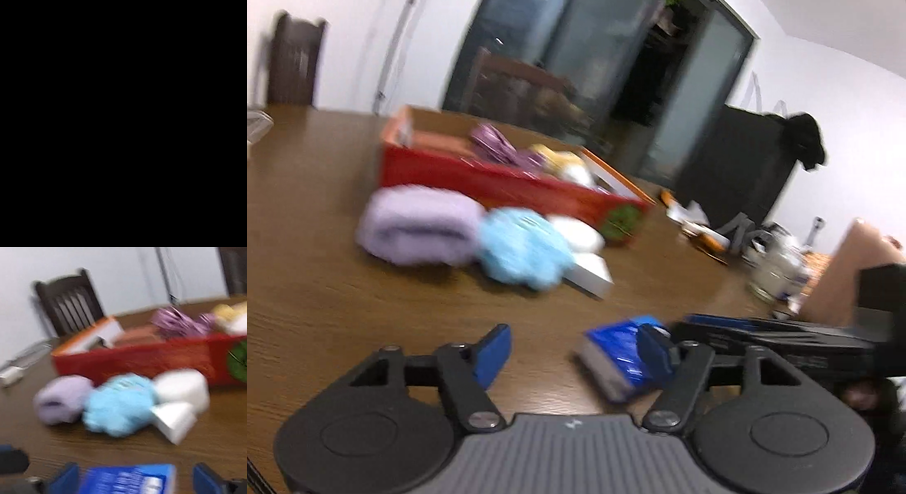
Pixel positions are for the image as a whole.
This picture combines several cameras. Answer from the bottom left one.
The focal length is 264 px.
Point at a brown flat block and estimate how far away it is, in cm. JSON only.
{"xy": [139, 336], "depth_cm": 48.5}
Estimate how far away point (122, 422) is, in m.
0.271
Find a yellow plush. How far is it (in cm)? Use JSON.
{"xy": [238, 311], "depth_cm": 40.0}
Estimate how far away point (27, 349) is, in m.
0.926
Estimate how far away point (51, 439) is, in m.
0.321
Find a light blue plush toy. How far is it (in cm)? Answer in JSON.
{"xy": [120, 408], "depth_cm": 27.5}
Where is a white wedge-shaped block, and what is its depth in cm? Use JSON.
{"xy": [175, 421], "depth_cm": 24.8}
